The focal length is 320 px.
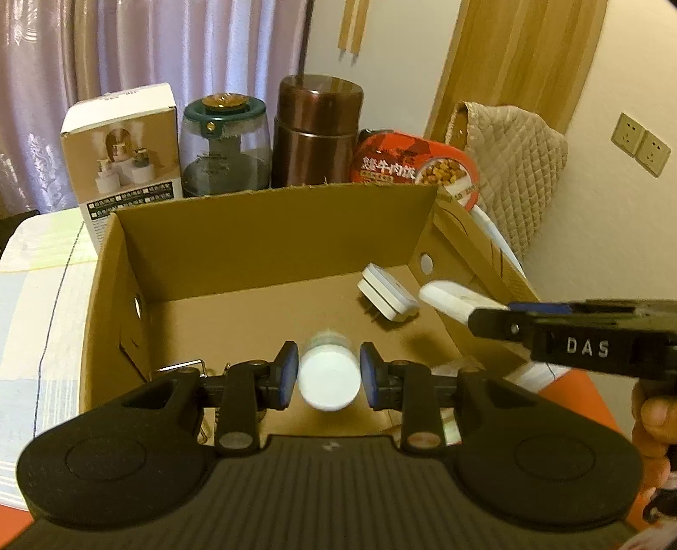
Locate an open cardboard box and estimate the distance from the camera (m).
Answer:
(270, 229), 0.296 m

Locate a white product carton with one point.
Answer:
[123,147]

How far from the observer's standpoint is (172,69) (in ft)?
2.87

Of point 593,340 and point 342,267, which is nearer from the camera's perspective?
point 593,340

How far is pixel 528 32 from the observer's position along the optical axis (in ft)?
1.35

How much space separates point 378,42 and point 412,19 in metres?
0.14

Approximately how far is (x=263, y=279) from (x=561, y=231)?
840mm

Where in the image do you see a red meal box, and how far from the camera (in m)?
[416,169], 0.448 m

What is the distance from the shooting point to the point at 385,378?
0.11 metres

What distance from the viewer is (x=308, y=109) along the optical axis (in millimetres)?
337

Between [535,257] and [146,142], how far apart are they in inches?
39.51

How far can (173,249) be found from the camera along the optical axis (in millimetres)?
268

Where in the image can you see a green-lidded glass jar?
(225, 143)

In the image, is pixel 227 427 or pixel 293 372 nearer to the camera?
pixel 227 427

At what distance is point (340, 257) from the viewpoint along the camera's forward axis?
360 millimetres

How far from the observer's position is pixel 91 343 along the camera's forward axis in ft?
0.47

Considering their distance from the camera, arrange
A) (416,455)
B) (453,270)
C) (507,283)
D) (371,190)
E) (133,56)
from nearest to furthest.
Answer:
(416,455) < (507,283) < (371,190) < (453,270) < (133,56)

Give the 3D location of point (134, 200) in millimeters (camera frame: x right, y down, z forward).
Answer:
(-233, -84, 306)

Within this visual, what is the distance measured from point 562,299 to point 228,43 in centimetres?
137.9

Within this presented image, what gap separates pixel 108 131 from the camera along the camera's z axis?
235 mm

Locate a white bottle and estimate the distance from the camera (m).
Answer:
(328, 380), 0.130 m

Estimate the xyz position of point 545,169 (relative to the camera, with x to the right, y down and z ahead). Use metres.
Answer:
(0.501, -0.250, 0.629)

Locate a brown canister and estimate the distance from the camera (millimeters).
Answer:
(317, 130), 356 millimeters
